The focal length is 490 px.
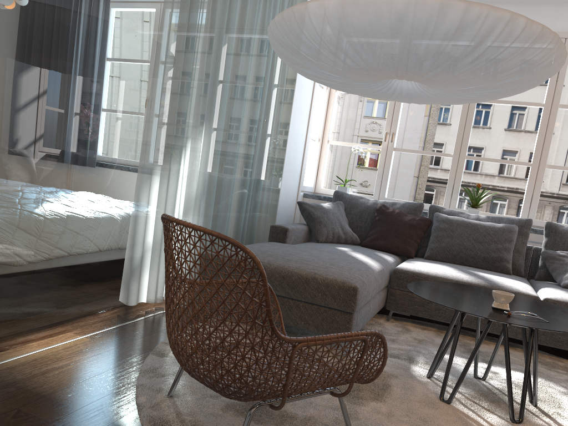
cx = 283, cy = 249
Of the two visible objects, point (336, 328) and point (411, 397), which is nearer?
point (411, 397)

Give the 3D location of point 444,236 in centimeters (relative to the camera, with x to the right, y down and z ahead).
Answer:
(130, -11, 397)

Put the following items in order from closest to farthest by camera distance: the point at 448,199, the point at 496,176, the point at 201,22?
1. the point at 201,22
2. the point at 448,199
3. the point at 496,176

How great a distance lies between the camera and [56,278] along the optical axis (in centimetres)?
215

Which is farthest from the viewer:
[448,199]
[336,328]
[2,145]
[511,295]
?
[448,199]

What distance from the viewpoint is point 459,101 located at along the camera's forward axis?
2681mm

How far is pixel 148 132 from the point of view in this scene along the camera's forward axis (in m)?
2.55

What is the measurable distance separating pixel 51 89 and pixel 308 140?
304 centimetres

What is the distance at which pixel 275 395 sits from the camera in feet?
4.91

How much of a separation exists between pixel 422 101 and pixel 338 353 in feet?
6.01

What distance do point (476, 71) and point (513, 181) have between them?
57.4 meters

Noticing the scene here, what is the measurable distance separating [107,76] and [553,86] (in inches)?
153

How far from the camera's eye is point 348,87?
107 inches

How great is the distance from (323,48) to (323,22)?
0.54 ft

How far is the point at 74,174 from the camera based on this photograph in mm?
2142

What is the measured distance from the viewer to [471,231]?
3930 millimetres

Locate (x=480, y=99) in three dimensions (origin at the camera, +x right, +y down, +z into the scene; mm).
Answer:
(1040, -798, 2602)

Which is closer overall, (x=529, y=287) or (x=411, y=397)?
(x=411, y=397)

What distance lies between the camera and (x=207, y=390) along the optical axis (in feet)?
6.47

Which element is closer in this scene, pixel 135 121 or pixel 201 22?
pixel 135 121

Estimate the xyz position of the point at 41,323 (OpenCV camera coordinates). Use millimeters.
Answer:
(-1051, 319, 2124)

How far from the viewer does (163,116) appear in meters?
2.64

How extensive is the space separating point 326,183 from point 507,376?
63.2 meters
